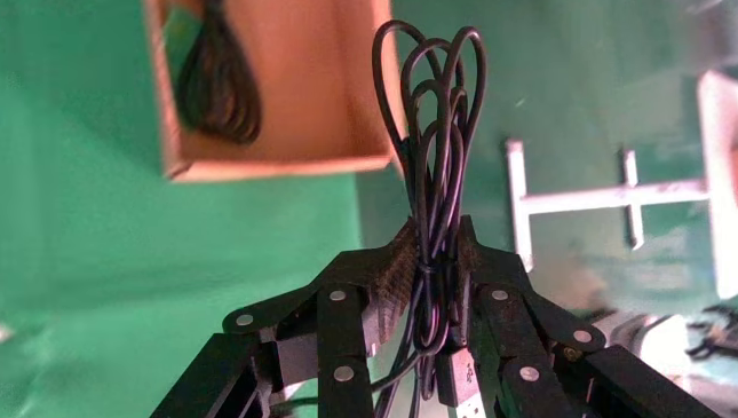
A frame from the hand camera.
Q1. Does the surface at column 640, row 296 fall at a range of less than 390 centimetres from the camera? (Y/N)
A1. Y

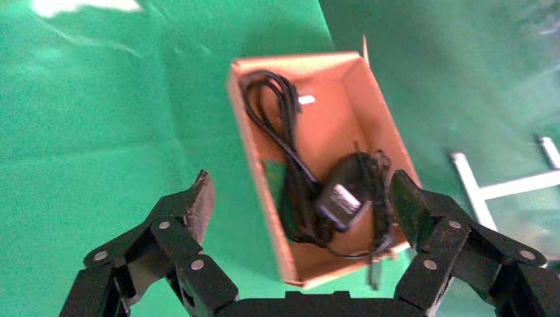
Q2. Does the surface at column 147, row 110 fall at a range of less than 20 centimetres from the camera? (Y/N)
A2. N

